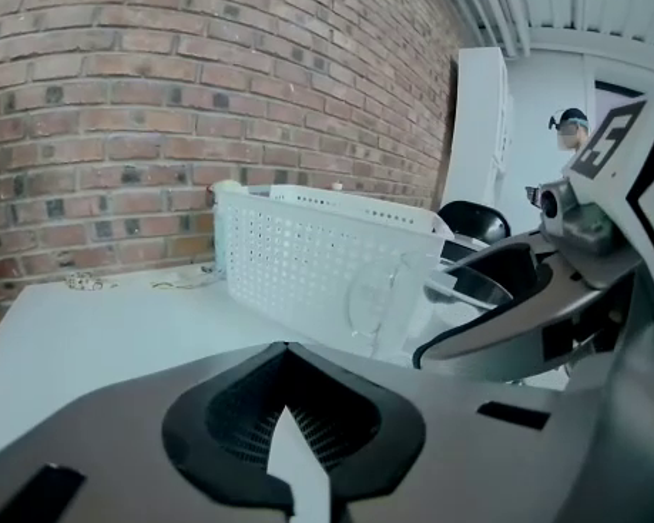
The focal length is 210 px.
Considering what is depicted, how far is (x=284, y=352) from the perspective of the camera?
0.102m

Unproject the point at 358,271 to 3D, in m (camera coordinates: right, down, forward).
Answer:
(0.039, 0.013, 0.272)

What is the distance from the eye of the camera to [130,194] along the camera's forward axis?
320 millimetres

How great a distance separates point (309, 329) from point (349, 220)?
19.0cm

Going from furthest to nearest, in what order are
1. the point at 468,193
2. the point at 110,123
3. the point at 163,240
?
1. the point at 468,193
2. the point at 163,240
3. the point at 110,123

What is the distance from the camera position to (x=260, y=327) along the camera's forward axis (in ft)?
1.142

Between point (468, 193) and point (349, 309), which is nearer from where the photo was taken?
point (349, 309)

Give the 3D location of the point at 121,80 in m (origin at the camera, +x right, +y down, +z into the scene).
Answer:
(-0.383, -0.352, 0.210)

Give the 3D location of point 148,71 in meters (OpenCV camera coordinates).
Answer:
(-0.339, -0.381, 0.238)

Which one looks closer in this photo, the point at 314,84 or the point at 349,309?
the point at 349,309

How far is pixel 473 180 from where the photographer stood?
43.52 inches

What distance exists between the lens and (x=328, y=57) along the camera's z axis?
48.9 centimetres

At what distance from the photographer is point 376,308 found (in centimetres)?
28.2

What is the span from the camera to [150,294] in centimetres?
33.9

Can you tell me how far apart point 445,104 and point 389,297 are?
4.629 feet

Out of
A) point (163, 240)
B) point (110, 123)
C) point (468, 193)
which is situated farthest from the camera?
point (468, 193)

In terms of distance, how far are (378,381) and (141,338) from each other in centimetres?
35.6

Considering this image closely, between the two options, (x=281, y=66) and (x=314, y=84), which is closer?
(x=281, y=66)

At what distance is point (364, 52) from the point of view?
560mm

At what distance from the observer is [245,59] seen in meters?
0.355

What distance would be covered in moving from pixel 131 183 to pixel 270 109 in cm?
38.1

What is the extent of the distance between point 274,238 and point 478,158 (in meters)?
1.321

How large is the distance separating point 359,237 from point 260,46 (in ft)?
1.769
